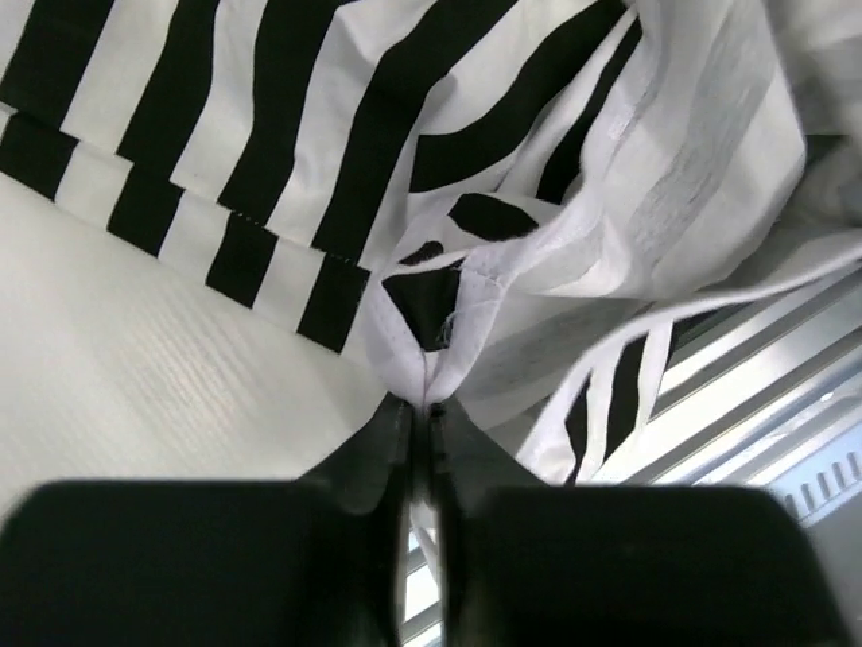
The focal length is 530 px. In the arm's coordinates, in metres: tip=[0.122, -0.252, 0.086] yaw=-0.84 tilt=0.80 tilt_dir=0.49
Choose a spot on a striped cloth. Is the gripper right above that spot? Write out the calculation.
Striped cloth: pixel (482, 196)
Where the gripper would land: (385, 356)
Gap right in the image ~ 0.024 m
Gap up in the image ~ 0.060 m
Image right, in the arm's axes = (cos(yaw), sin(yaw)) = (cos(-0.84), sin(-0.84)) = (0.667, -0.745)
Image up, in the arm's axes = (-sin(yaw), cos(yaw)) = (0.745, 0.667)
Move = gap right * image right + gap up * image up = 0.024 * (0.667, -0.745) + 0.060 * (0.745, 0.667) = (0.061, 0.022) m
Target = tip + move = (0.122, -0.252) + (0.061, 0.022) = (0.183, -0.230) m
Length of the move = sqrt(0.061**2 + 0.022**2) = 0.065 m
Lined up (within 0.02 m)? 0.065 >= 0.02, so no
